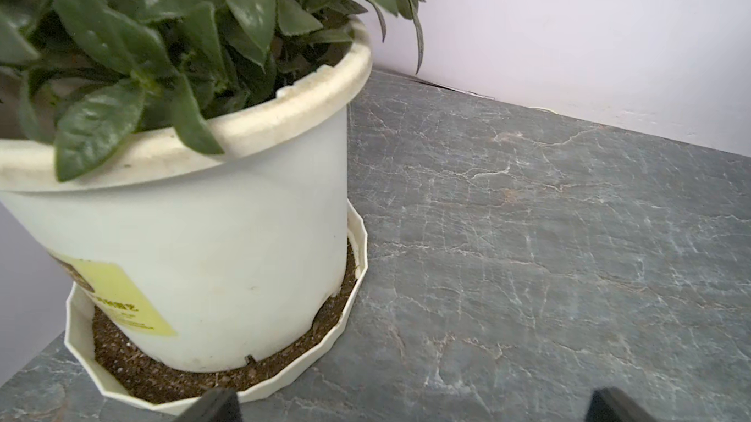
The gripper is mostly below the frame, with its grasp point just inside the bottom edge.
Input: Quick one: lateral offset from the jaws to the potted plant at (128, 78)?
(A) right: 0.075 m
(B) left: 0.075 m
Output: (B)
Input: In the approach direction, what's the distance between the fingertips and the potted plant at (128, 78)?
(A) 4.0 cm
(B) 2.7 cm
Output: (A)
